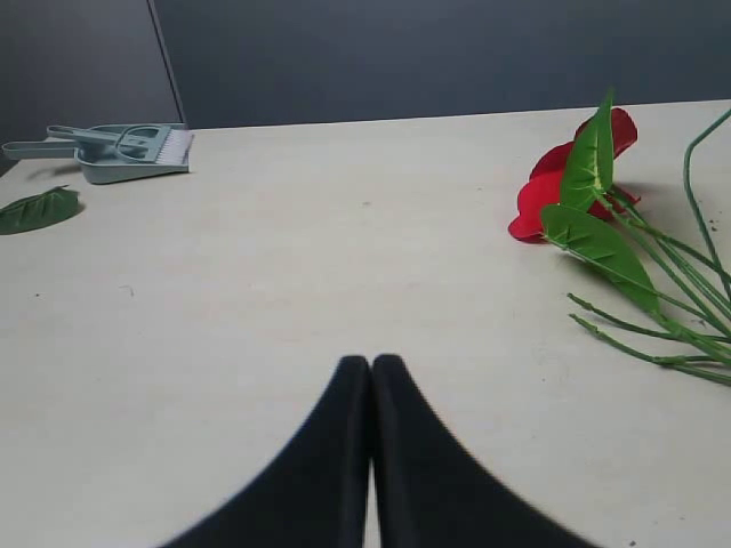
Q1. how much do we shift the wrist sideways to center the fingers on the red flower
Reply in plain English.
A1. For the fingers to line up with the red flower, the hand should shift 13.9 cm to the right.

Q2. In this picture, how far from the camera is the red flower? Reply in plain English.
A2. Seen from the camera, the red flower lies at a depth of 43.2 cm.

